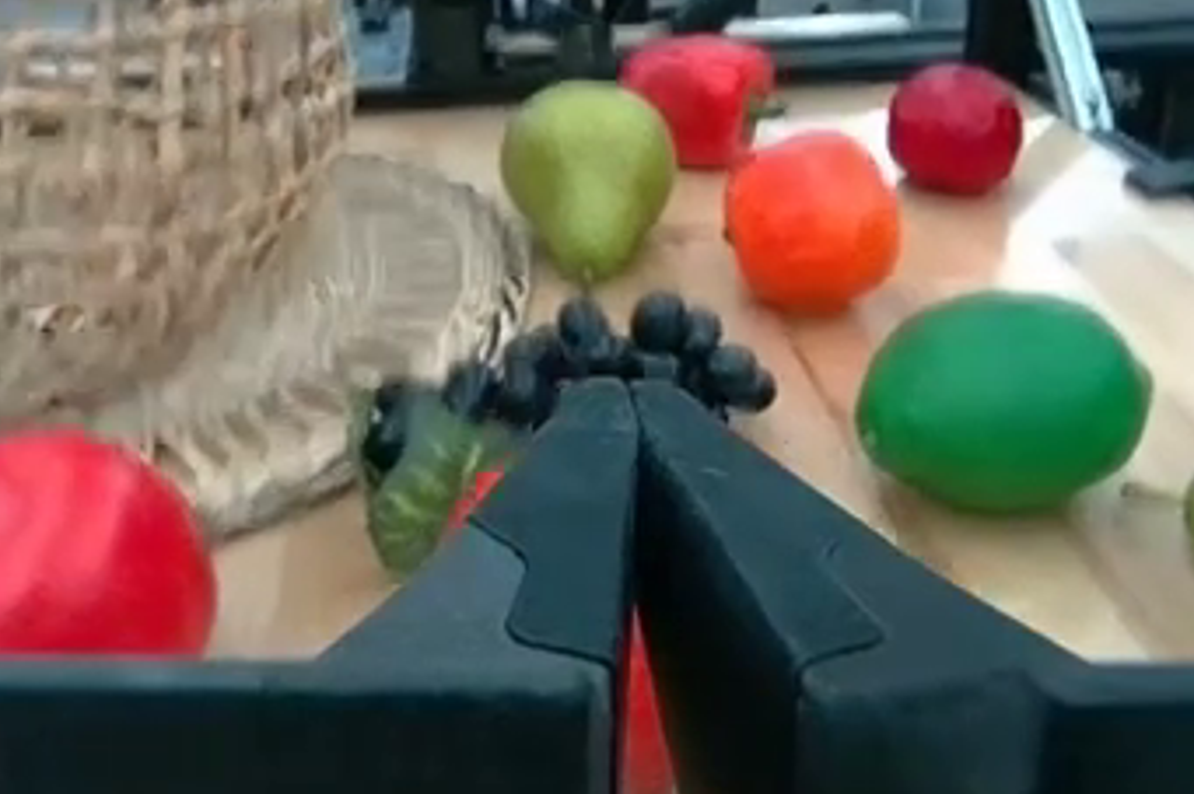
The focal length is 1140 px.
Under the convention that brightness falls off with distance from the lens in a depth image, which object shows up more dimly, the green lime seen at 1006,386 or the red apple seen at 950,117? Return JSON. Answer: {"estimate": "the red apple"}
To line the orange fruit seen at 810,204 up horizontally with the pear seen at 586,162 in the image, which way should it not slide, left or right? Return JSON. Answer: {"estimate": "right"}
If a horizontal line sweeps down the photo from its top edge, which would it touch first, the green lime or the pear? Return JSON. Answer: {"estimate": "the pear"}
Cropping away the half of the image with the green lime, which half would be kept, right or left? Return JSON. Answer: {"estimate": "left"}
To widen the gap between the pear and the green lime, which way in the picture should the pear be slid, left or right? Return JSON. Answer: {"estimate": "left"}
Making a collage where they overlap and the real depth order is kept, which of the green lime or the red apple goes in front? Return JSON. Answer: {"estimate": "the green lime"}
